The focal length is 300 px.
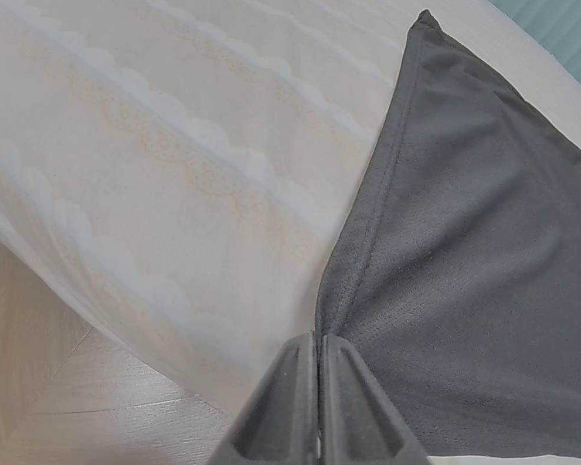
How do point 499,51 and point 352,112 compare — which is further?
point 499,51

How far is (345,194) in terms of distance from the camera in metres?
0.167

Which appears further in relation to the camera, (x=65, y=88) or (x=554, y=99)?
(x=554, y=99)

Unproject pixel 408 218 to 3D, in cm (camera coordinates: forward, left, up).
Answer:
(16.1, -6.5, 0.7)

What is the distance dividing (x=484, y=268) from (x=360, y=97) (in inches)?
5.84

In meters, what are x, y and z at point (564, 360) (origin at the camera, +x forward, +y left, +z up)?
(0.153, -0.182, -0.095)

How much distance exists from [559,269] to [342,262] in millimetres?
197

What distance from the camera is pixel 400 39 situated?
0.284 metres

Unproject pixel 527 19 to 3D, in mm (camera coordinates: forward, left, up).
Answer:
(986, -1151, 1008)

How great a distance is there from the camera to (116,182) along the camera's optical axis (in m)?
0.130

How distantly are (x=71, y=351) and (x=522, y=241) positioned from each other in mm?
617

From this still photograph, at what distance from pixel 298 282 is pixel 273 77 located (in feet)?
0.445

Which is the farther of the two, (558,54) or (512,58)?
(558,54)

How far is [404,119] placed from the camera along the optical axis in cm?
20.3

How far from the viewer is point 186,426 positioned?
17.98 inches

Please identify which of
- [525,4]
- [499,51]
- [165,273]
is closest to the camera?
[165,273]

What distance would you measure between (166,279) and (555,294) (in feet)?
0.831

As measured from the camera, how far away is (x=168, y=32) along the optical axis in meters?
0.175

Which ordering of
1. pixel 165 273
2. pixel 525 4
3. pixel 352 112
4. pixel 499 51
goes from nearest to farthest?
pixel 165 273, pixel 352 112, pixel 499 51, pixel 525 4

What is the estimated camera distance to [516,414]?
0.430ft

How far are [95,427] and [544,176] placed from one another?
2.257 ft

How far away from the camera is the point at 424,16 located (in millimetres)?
322

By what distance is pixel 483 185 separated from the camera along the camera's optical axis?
198 mm
